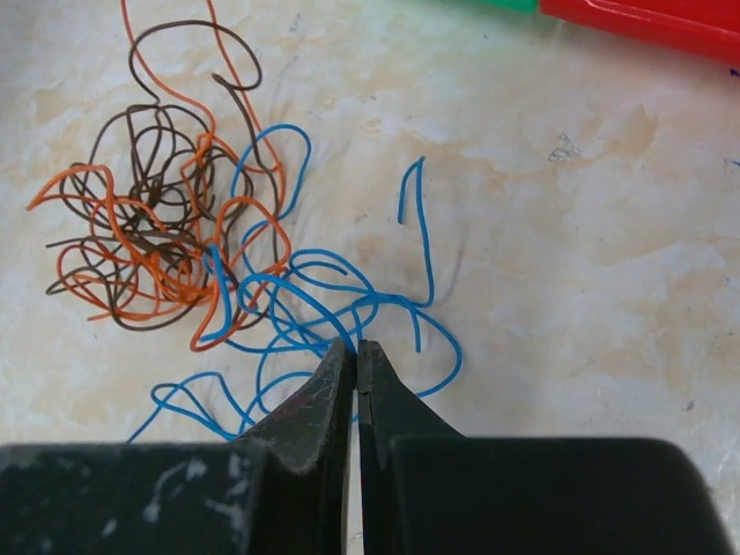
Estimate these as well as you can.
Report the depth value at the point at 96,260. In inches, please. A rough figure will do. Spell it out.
eleven inches

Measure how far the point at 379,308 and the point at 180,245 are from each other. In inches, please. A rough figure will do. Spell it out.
four inches

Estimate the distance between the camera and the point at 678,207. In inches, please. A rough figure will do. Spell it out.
seven inches

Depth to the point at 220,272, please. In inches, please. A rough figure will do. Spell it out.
ten inches

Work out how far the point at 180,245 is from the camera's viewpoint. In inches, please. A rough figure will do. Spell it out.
ten inches

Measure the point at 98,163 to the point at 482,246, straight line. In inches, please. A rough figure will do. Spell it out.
nine inches

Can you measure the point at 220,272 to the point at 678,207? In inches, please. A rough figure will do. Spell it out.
eight inches

